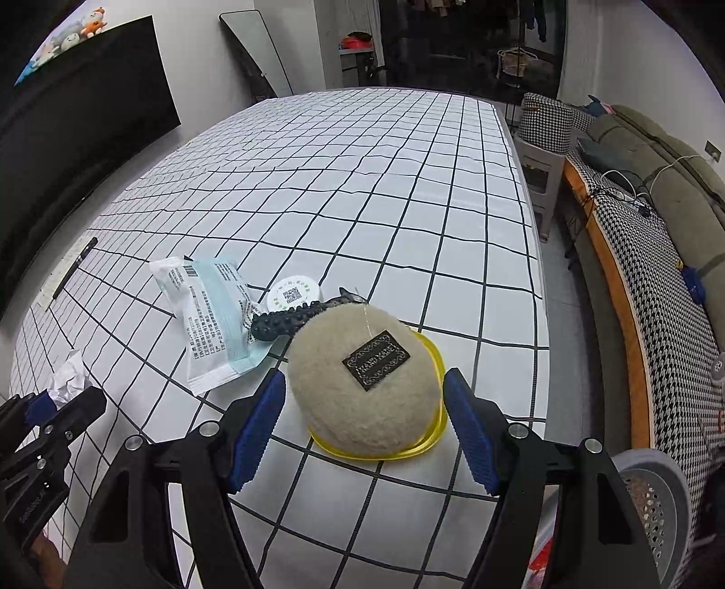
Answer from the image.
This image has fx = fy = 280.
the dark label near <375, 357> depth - 0.112 m
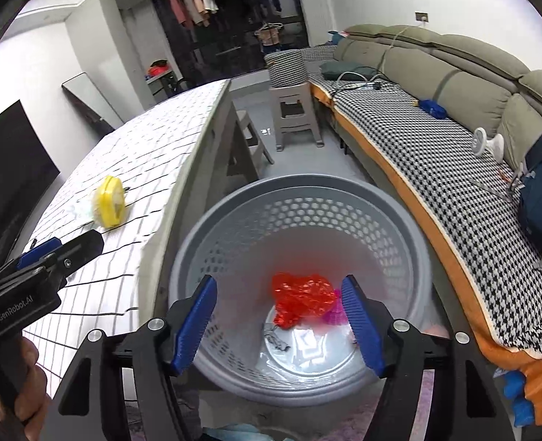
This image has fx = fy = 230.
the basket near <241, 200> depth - 0.298 m
